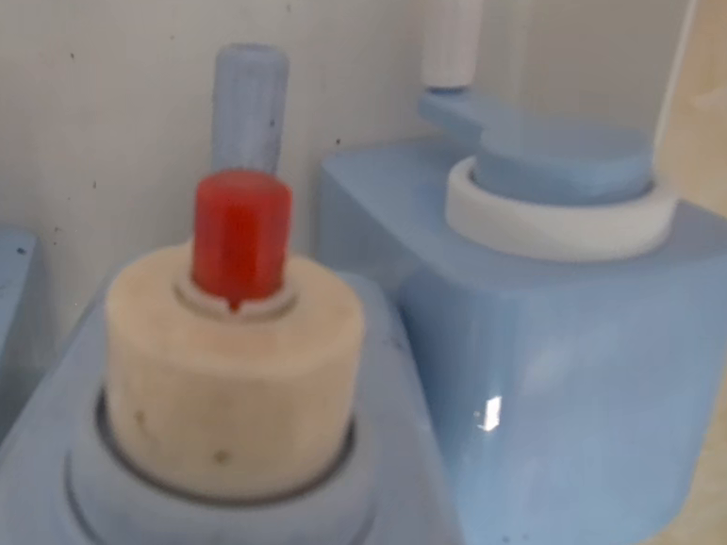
Question: Say the depth of pixel x=711, y=388. I need it in cm. Leave out the unit.
Answer: 13.0

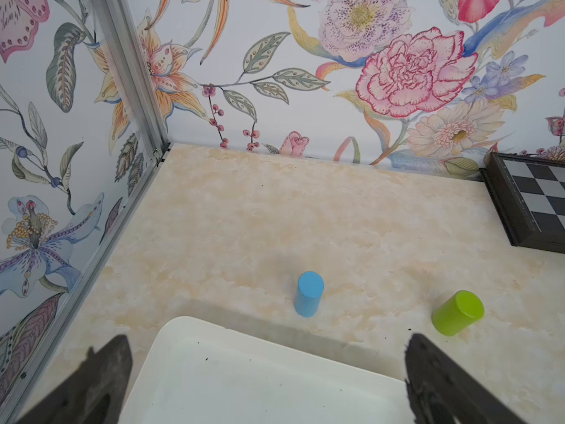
Question: Say the depth of pixel x=528, y=412. I need it in cm. Leave out the unit.
Answer: 31.2

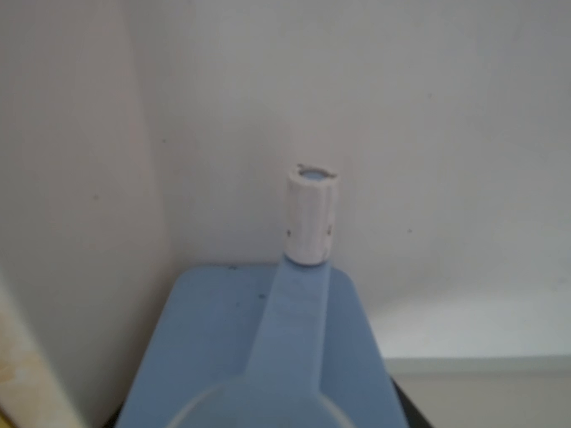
Question: Say the depth of pixel x=396, y=117. I need it in cm. Leave out the unit.
Answer: 7.2

